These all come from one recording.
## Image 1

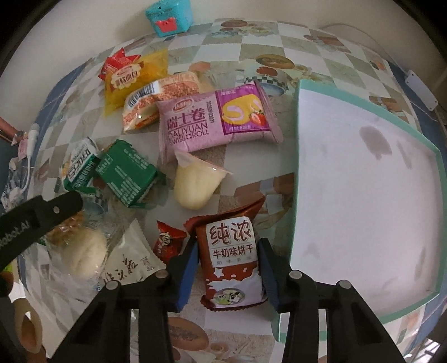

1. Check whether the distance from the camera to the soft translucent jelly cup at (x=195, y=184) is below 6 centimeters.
nope
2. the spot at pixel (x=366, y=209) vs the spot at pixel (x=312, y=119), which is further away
the spot at pixel (x=312, y=119)
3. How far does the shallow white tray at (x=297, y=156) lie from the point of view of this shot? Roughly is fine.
12 centimeters
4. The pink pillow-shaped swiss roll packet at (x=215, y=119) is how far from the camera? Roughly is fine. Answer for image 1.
12 centimeters
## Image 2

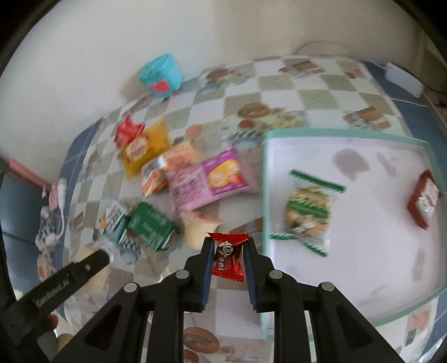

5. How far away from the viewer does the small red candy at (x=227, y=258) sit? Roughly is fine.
11 centimeters
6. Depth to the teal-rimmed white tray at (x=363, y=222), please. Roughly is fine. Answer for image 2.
15 centimeters
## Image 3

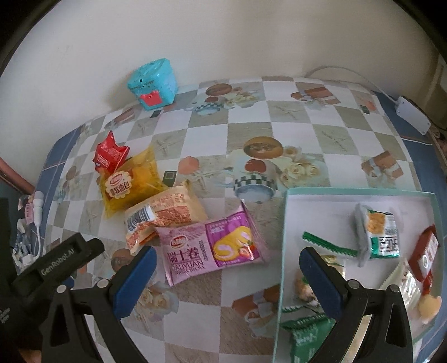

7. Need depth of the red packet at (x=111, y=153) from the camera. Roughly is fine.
22 centimeters
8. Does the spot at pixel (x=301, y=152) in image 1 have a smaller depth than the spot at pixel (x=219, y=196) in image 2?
yep
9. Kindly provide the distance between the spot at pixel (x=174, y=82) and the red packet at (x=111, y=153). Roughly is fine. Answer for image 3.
20 centimeters
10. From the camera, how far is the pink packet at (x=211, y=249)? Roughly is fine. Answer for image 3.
15 centimeters
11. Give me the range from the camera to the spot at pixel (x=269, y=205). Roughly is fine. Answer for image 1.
14 centimeters
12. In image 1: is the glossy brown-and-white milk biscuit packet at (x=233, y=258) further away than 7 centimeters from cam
yep
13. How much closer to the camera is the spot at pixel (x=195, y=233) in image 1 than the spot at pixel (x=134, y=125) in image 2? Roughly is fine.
16 centimeters
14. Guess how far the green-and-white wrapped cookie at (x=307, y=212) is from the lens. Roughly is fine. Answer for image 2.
16 centimeters
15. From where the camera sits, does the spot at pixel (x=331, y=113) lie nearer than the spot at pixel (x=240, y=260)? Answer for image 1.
nope
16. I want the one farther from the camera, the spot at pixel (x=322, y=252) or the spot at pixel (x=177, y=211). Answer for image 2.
the spot at pixel (x=177, y=211)
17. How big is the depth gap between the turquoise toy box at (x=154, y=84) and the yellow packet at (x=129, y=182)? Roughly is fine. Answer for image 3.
6 centimeters
